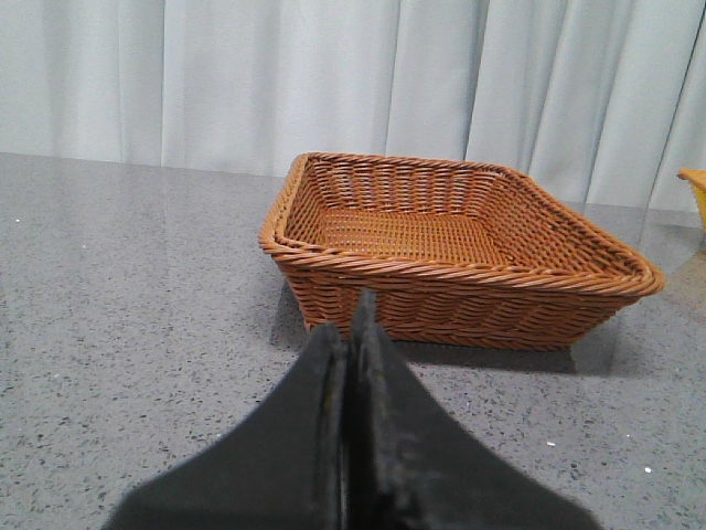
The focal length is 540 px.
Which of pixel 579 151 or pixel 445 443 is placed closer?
pixel 445 443

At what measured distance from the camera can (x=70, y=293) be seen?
14.91 inches

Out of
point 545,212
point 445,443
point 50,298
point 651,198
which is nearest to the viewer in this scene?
point 445,443

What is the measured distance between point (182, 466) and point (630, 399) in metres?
0.312

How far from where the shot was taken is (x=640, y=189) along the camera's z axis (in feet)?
2.643

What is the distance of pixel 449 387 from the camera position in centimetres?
30.7

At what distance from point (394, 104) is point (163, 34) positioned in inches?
12.55

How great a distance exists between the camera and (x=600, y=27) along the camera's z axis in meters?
0.735

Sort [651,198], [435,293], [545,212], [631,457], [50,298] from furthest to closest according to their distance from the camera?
1. [651,198]
2. [545,212]
3. [50,298]
4. [435,293]
5. [631,457]

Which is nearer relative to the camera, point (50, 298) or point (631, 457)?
point (631, 457)

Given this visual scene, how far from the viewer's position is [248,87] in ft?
2.451

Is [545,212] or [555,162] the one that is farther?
[555,162]

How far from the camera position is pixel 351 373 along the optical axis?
110 millimetres

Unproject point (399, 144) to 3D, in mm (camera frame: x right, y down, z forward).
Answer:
(66, -137, 771)

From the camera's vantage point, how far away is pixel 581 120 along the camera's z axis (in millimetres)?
780

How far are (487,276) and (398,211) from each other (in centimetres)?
32.0

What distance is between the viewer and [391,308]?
0.322 m

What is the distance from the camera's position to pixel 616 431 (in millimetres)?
282

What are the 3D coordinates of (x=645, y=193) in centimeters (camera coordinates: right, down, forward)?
(43.3, -6.9, 80.8)

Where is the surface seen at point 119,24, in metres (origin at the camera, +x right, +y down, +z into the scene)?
(-0.306, -0.282, 0.713)

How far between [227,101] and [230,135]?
0.154 ft

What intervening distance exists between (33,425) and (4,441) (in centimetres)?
1.3

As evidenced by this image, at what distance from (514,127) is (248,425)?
2.478ft
